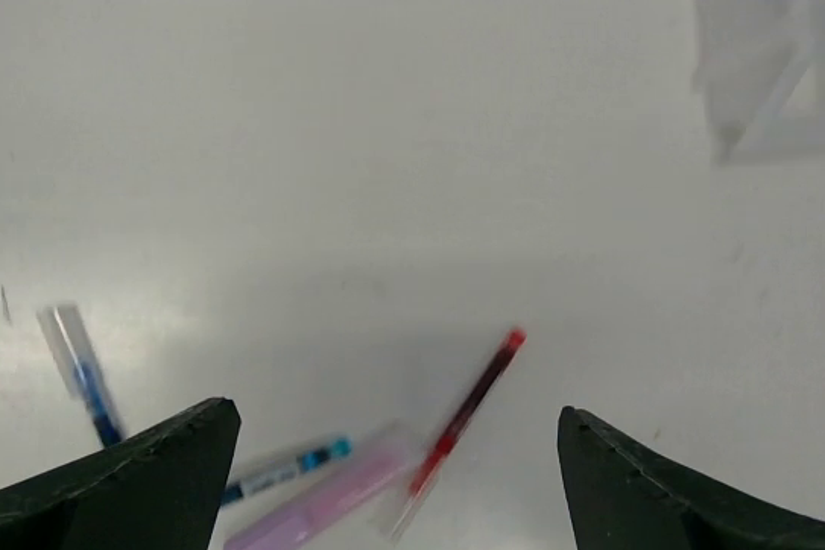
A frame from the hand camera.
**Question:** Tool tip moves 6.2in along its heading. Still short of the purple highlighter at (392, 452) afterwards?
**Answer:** No.

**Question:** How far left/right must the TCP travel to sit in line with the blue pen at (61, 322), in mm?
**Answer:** Left by 168mm.

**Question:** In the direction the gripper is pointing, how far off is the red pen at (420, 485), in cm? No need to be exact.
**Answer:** ~8cm.

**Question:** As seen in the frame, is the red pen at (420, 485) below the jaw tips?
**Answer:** Yes.

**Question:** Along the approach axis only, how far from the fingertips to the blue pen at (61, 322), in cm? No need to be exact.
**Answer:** ~11cm.

